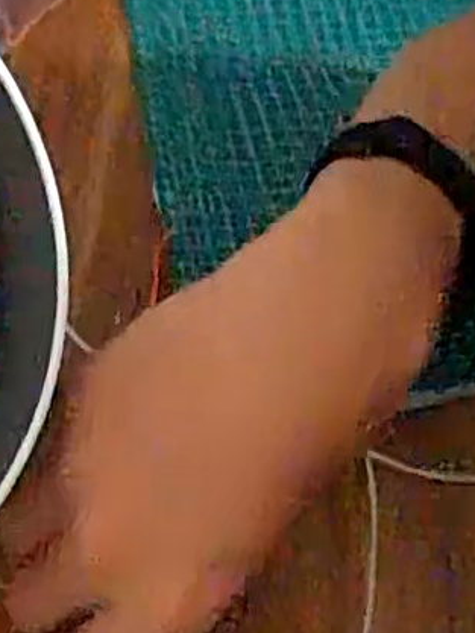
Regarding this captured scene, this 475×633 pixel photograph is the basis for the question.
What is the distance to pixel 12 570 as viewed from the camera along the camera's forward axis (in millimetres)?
300

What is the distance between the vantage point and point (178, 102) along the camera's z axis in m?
0.485

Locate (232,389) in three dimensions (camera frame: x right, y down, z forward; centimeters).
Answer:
(-0.1, 2.0, 27.3)

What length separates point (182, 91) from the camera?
19.25 inches

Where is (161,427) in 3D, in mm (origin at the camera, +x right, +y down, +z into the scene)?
(-21, 30, 267)

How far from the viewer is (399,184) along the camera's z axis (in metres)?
0.292

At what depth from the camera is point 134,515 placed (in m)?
0.261

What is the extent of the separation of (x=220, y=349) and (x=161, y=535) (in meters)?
0.052

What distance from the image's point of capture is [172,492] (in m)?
0.265

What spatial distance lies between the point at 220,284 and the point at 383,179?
6.2cm

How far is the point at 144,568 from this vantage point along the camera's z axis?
0.259m

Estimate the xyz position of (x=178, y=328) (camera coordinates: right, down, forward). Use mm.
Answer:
(-16, 3, 270)

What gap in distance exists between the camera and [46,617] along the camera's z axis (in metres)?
0.289

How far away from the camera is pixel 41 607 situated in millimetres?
290
